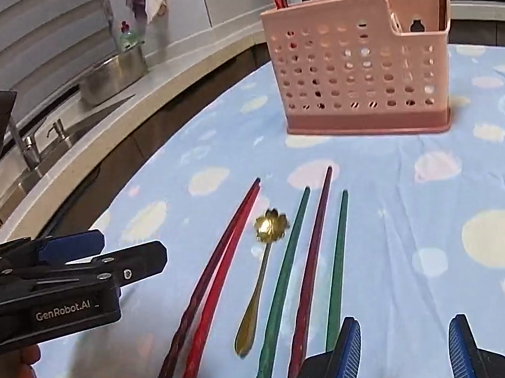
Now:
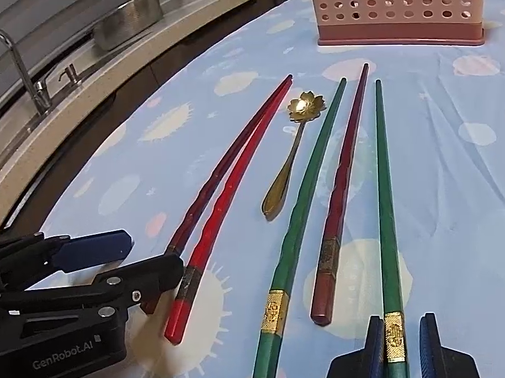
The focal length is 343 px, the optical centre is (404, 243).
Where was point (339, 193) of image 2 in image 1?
[300, 334]
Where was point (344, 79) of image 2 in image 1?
[308, 188]
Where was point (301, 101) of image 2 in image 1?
[266, 219]
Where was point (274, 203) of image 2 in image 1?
[245, 339]
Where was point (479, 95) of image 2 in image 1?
[436, 208]
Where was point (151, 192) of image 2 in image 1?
[137, 305]
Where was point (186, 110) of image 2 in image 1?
[163, 208]
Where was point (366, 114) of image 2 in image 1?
[326, 237]
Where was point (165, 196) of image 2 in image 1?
[150, 314]
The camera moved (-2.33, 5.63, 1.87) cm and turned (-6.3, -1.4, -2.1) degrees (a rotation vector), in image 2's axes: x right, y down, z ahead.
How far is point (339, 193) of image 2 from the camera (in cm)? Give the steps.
Match in image 1: (300, 334)
Lens distortion: too large to triangulate
Depth by eye ≈ 17.4 cm
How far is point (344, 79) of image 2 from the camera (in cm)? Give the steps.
Match in image 1: (308, 188)
Lens distortion: too large to triangulate
Depth by eye ≈ 25.9 cm
